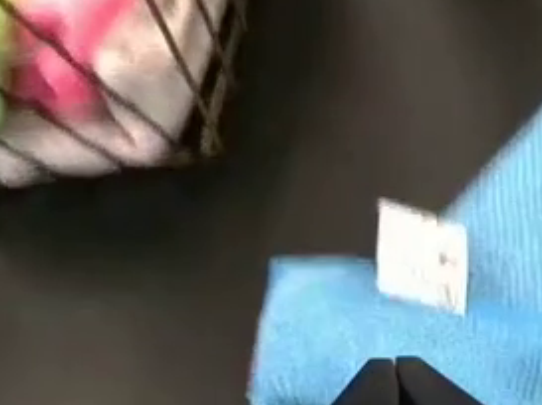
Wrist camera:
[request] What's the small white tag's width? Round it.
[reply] Approximately 2 centimeters.
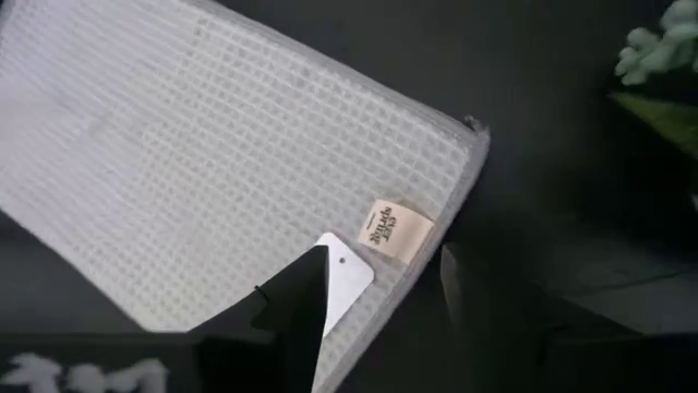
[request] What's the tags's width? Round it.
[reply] Approximately 3 centimeters.
